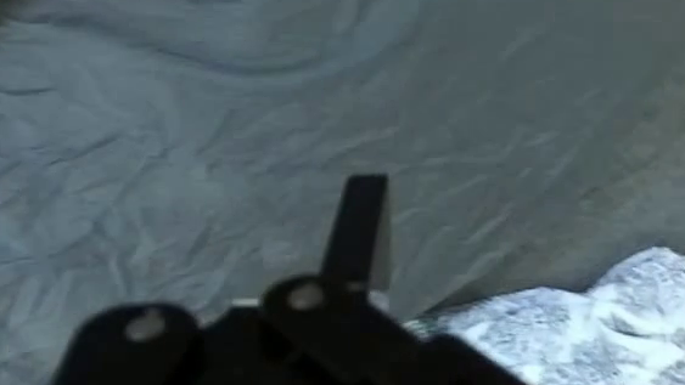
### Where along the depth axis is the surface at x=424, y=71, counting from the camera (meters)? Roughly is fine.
0.58 meters from the camera.

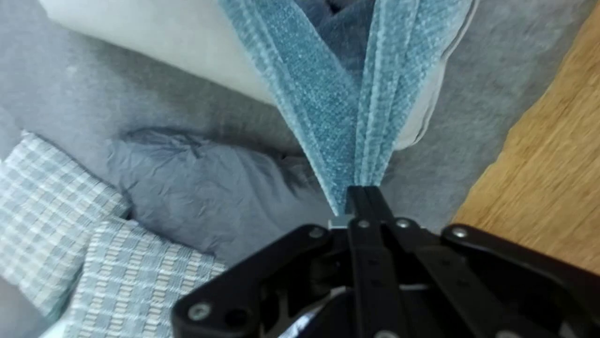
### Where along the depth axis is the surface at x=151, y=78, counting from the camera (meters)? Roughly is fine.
0.79 meters from the camera.

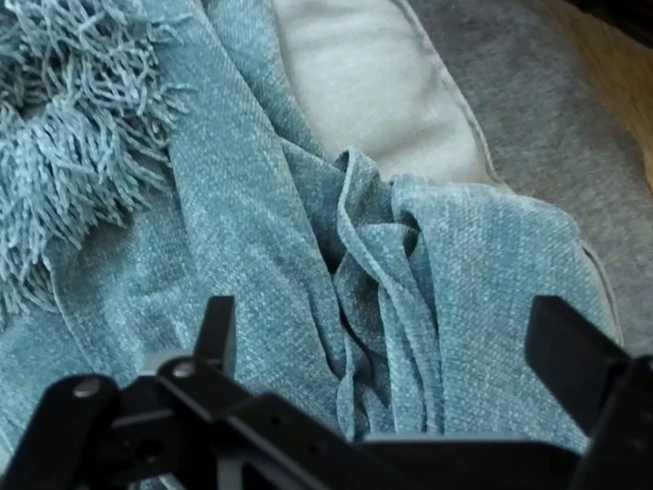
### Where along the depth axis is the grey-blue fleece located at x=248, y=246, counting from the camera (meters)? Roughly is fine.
0.30 meters from the camera.

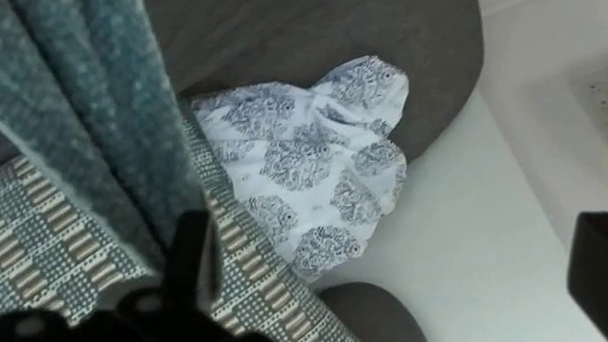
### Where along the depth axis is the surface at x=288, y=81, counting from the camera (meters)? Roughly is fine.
0.85 meters from the camera.

